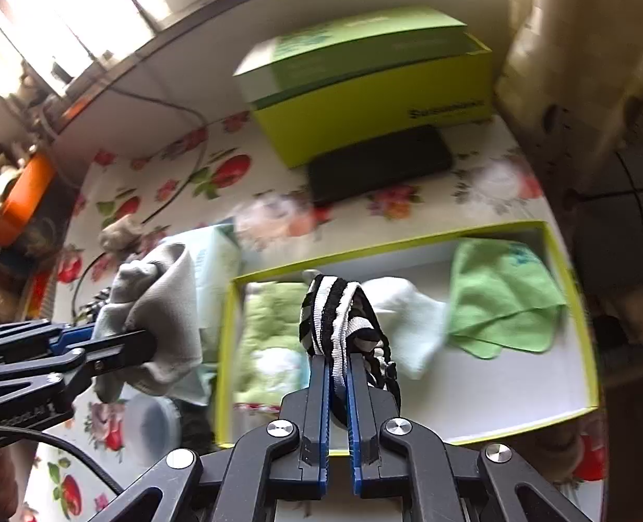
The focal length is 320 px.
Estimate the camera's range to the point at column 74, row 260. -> ~0.484 metres
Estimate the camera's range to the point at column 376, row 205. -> ~0.320 metres
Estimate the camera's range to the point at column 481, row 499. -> ~0.051 metres
